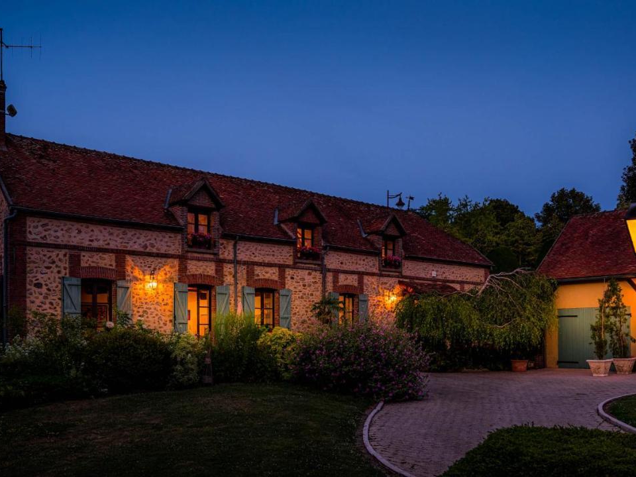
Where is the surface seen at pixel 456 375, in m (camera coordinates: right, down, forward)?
(4.02, 4.00, 18.40)

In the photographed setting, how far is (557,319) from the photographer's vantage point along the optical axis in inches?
825

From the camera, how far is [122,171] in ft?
61.6

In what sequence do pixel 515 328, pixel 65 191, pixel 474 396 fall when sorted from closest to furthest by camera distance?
pixel 474 396
pixel 65 191
pixel 515 328

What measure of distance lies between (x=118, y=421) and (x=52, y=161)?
10.2m

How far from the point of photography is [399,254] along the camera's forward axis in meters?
23.2

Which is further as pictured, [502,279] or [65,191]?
[502,279]

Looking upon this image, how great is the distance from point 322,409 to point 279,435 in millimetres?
2481

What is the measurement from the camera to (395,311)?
66.6 ft

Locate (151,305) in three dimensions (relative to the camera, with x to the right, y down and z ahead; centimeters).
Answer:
(-437, 176, 1649)

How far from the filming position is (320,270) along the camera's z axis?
20628 mm

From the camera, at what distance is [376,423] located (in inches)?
396

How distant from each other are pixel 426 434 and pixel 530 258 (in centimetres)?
3016

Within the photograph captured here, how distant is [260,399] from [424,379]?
3.91 meters

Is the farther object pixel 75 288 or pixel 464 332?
pixel 464 332

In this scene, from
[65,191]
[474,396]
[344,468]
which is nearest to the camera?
[344,468]

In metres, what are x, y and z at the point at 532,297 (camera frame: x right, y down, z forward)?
(6.57, 1.80, 19.44)

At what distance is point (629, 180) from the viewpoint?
1260 inches

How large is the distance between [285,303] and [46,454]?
39.7ft

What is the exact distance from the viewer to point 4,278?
14371 millimetres

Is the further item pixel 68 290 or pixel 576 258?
pixel 576 258

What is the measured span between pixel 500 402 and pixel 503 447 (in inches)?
283

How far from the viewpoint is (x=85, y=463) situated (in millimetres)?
7109
